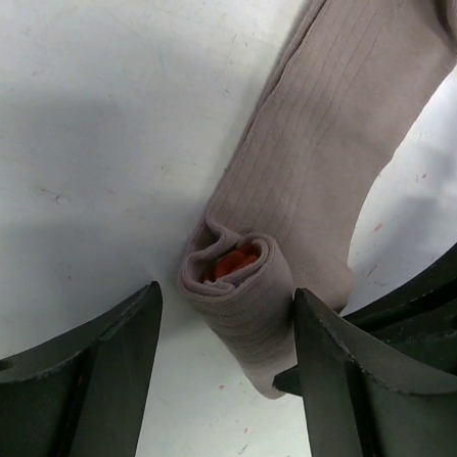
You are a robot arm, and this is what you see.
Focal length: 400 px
Measured against the claw, the sock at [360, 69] lies right.
The gripper's remaining advance to be level with the sock is 85 millimetres.
